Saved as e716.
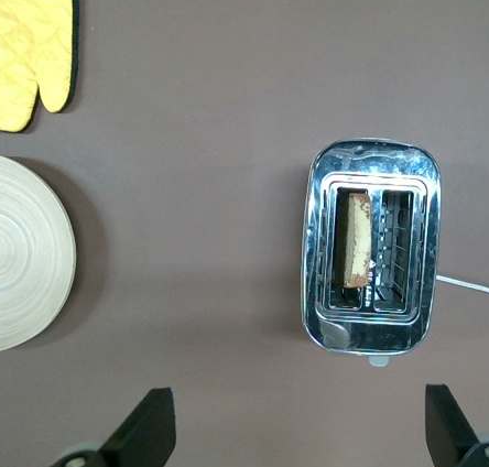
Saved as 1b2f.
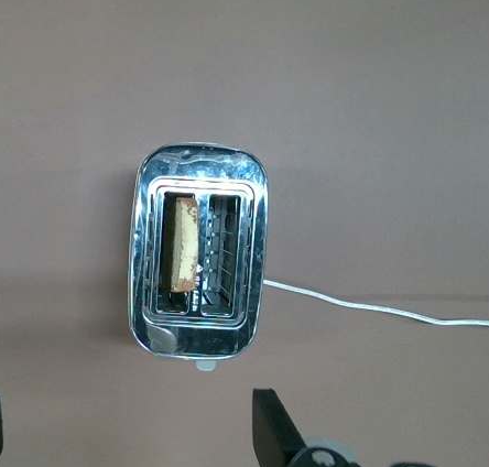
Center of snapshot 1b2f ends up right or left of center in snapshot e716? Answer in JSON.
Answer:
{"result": "right"}
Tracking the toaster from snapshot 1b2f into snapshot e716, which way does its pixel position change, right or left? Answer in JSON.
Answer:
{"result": "right"}
